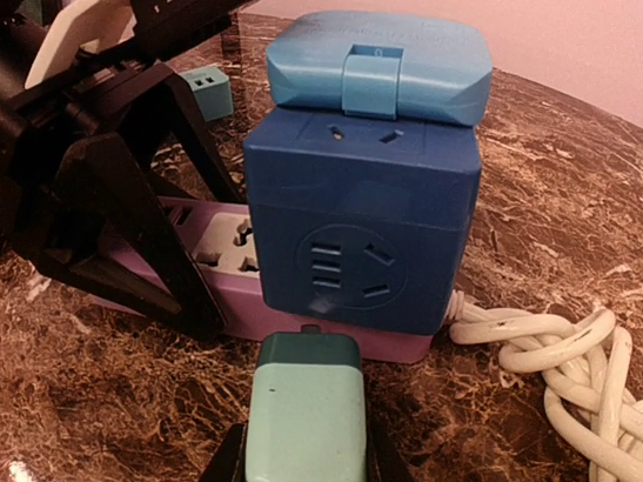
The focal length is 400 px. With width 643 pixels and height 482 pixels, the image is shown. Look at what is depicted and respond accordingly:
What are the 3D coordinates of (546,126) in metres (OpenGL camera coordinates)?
(0.204, 0.103, -0.317)

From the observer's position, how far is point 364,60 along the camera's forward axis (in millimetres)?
95

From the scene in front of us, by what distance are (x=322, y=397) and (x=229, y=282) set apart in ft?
0.23

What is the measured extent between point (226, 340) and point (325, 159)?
10.0 cm

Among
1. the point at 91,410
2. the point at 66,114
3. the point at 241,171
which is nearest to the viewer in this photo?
the point at 66,114

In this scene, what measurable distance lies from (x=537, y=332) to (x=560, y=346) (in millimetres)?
11

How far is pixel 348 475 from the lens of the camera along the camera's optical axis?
6.9cm

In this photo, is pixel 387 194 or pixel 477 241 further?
pixel 477 241

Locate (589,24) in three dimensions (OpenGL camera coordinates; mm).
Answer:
(314, 248, -349)

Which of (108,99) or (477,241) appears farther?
(477,241)

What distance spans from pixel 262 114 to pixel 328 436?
11.18 inches

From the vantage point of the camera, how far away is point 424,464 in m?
0.12

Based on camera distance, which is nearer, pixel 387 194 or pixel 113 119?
pixel 387 194

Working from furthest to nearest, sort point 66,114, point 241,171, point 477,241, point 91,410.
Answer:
point 241,171 → point 477,241 → point 91,410 → point 66,114

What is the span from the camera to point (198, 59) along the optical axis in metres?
0.45

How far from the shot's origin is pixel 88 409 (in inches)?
5.15

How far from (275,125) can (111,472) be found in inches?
5.10

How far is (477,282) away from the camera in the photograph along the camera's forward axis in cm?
18.4

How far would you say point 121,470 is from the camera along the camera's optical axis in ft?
0.38

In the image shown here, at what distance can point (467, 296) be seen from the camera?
0.18 meters

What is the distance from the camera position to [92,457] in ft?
0.38

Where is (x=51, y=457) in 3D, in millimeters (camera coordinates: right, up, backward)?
(-101, -83, -113)

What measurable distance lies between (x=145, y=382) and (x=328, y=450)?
10.0 centimetres
